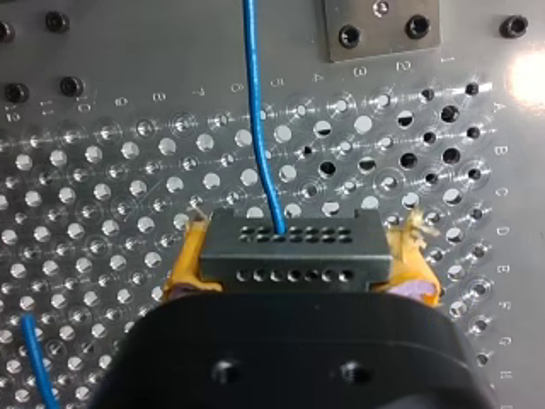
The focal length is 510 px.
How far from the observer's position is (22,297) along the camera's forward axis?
11.84 inches

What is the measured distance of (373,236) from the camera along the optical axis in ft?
0.39

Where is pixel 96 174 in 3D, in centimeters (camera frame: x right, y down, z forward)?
(-9.3, -1.6, 27.5)

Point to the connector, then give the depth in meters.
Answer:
[290, 254], 0.113 meters

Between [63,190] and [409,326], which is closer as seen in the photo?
[409,326]

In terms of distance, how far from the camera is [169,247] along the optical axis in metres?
0.28

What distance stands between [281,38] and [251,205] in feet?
0.28

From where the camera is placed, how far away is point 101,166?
0.27 m

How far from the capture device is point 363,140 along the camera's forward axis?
24.9 centimetres

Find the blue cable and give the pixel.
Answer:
(254, 103)

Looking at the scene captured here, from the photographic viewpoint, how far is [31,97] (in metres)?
0.27

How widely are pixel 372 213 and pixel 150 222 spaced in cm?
17.5

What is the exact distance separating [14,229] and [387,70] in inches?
8.58

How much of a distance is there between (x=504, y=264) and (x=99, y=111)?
8.66 inches

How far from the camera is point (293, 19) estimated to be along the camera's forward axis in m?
0.24

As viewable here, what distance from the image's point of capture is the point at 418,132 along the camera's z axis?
244 millimetres

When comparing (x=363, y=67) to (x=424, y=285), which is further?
(x=363, y=67)

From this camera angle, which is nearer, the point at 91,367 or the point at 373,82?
the point at 373,82

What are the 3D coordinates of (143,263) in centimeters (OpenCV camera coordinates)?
(-7.1, 3.2, 28.4)
